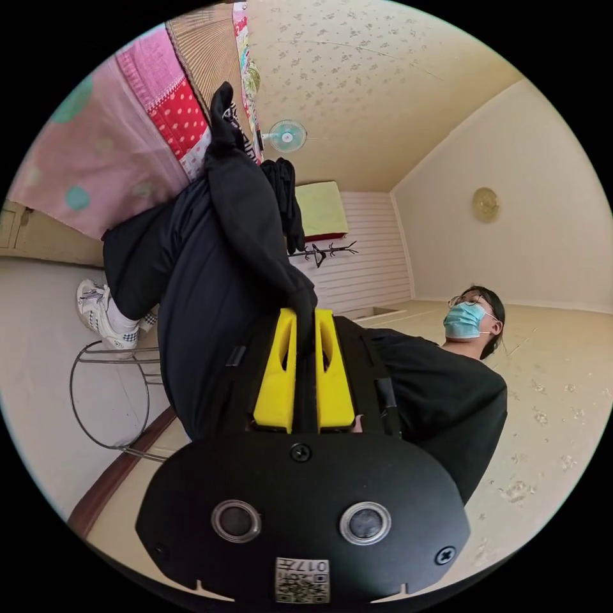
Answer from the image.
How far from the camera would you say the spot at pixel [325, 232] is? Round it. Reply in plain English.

I'd say 3.2 m.

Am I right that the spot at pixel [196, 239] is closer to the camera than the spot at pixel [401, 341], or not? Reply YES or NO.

YES

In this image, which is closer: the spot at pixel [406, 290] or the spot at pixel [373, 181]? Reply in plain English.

The spot at pixel [373, 181] is nearer.

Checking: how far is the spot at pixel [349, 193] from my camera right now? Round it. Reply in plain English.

3.5 m from the camera.

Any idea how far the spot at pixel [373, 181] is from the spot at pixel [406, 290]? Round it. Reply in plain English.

The distance is about 2.6 m.

